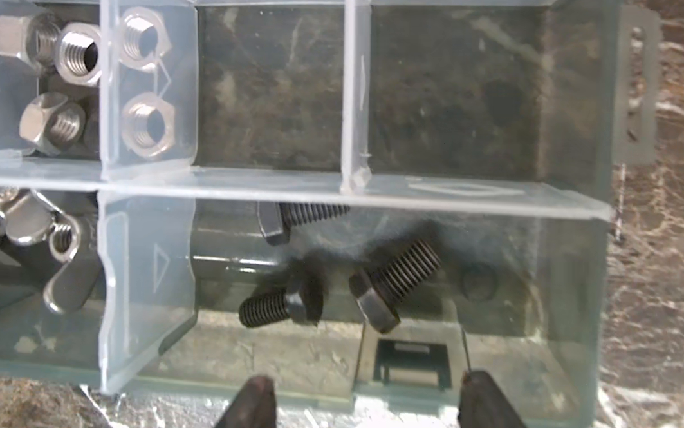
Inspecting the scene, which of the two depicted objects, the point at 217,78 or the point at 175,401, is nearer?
the point at 217,78

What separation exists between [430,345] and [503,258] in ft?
0.143

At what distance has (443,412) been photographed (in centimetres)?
13.8

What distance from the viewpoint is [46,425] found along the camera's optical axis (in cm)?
22.4

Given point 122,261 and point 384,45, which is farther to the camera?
point 384,45

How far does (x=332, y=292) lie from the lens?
0.625 feet

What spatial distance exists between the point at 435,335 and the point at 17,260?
18.8cm

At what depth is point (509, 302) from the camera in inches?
7.01

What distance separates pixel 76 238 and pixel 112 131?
0.221 feet

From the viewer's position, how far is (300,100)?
178 millimetres

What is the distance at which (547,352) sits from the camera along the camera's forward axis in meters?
0.170

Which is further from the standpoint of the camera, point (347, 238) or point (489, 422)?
point (347, 238)

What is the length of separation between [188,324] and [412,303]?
0.093 m

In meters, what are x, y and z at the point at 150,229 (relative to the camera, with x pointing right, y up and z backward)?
(-0.067, -0.004, -0.158)

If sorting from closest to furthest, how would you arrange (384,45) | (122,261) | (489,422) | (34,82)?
(489,422) < (122,261) < (384,45) < (34,82)

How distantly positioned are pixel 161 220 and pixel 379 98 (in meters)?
0.093

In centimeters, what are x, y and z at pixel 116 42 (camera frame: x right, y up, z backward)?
(-6.8, 4.8, -12.9)

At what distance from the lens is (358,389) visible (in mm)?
145

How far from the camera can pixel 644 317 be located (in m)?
0.172

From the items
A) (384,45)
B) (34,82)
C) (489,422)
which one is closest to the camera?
(489,422)

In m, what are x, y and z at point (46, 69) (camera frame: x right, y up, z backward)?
(-0.120, 0.056, -0.178)

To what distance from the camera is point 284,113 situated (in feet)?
0.590

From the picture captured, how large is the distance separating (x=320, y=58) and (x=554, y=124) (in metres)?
0.096
